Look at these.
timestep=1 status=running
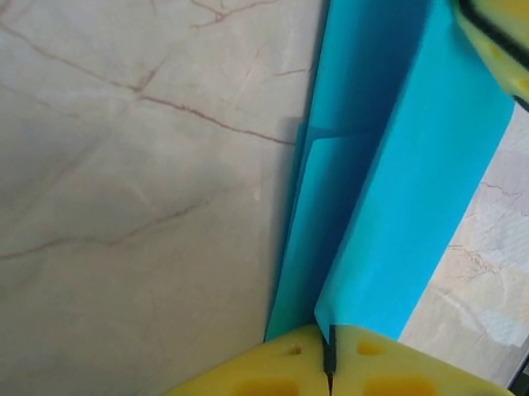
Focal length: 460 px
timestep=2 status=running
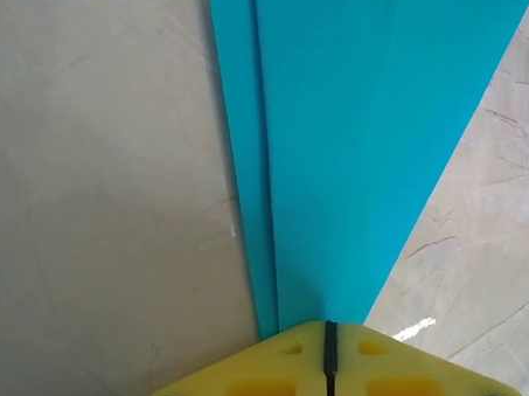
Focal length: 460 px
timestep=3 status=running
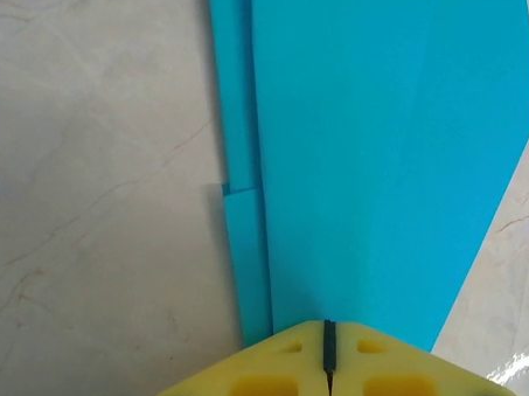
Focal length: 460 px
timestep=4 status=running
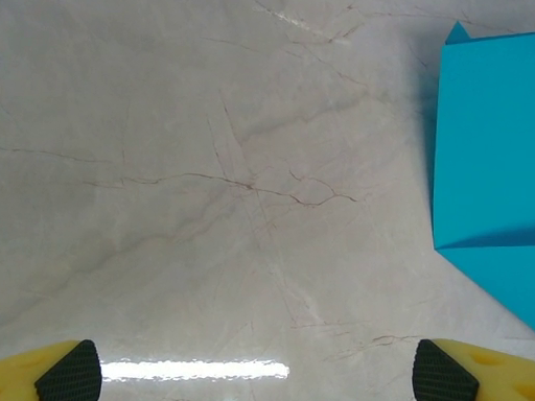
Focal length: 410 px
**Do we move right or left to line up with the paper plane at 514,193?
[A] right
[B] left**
[A]

